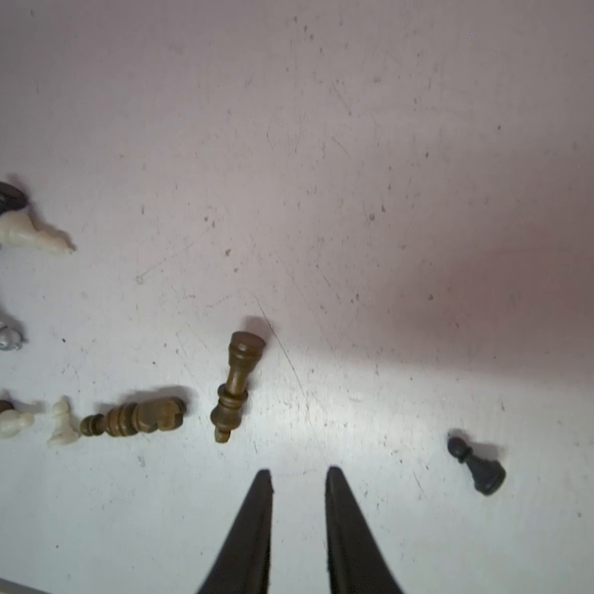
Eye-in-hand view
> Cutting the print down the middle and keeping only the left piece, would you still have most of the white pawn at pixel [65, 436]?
Yes.
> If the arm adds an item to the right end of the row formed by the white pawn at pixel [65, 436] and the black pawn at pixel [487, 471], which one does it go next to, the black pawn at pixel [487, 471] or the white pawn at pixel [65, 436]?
The black pawn.
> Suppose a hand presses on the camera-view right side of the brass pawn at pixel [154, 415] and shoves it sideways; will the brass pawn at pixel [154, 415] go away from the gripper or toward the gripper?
Away from the gripper.
